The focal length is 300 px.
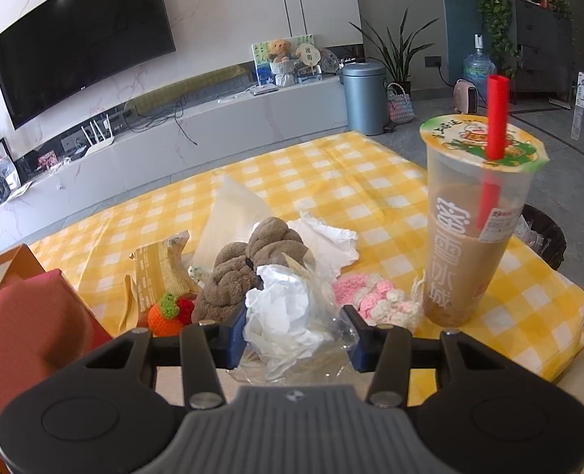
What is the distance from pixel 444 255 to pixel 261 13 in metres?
1.739

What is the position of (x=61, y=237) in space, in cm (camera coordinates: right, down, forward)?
(-45.9, -0.1, 49.0)

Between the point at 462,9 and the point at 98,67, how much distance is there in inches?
93.60

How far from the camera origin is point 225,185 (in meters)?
0.369

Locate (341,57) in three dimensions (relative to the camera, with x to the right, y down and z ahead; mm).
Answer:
(294, -1089, 1626)

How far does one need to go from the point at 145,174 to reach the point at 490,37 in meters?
2.543

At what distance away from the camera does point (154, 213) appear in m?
0.474

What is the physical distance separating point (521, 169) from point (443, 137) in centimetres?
5.2

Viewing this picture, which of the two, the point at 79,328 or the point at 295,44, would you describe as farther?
the point at 295,44

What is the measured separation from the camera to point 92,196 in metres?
1.472

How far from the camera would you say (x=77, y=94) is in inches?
51.79

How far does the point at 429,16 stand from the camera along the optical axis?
154.3 centimetres

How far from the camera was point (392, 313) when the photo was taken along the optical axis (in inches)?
8.80

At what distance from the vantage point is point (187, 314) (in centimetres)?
26.8

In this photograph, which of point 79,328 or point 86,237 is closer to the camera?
point 79,328

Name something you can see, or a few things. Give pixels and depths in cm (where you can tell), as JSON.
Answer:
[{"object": "snack packet", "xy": [160, 266], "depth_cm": 30.7}, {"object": "yellow checked cloth", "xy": [343, 180], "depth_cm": 44.4}, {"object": "brown plush toy", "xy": [252, 266]}, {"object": "small orange crochet fruit", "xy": [166, 317], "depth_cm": 25.7}, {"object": "red straw", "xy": [497, 119], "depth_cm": 12.1}]

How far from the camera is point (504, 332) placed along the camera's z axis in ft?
0.708

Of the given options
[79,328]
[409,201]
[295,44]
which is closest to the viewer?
[79,328]
